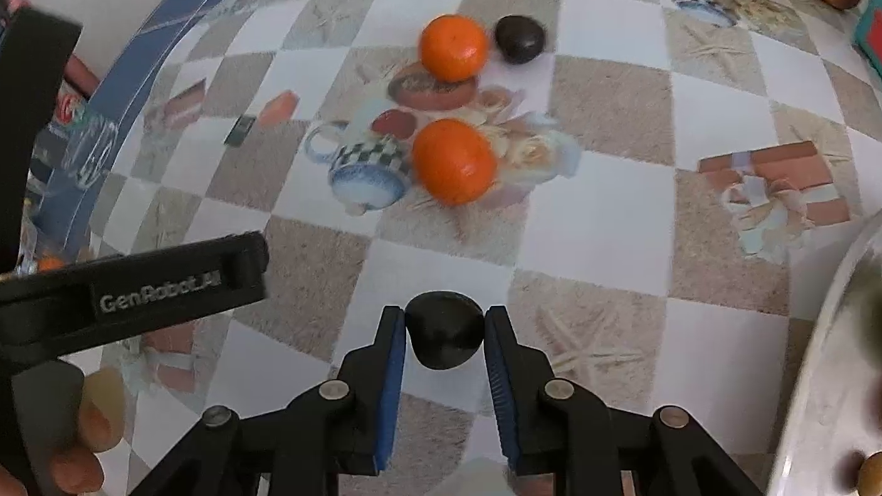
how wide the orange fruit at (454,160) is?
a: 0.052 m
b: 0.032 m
b: 0.032 m
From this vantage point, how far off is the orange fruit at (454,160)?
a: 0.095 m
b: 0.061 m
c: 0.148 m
c: 0.148 m
